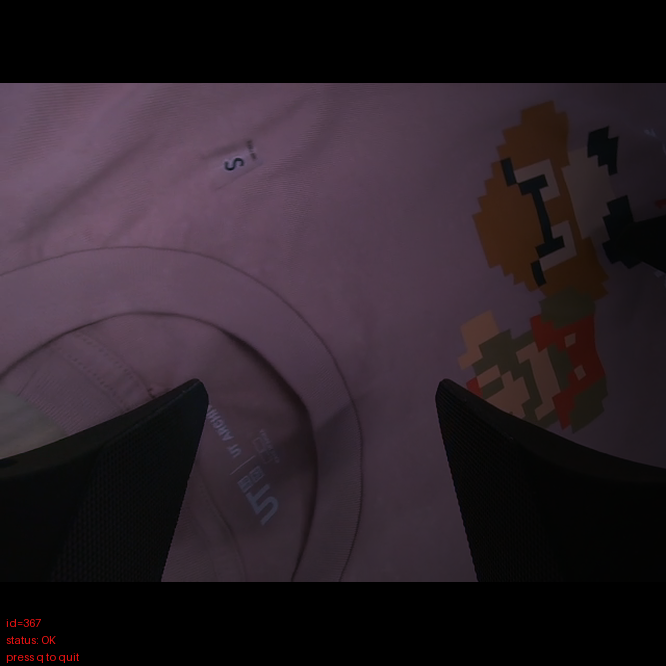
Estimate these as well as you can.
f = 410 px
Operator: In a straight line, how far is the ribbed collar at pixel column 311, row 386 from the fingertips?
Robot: 0.9 inches
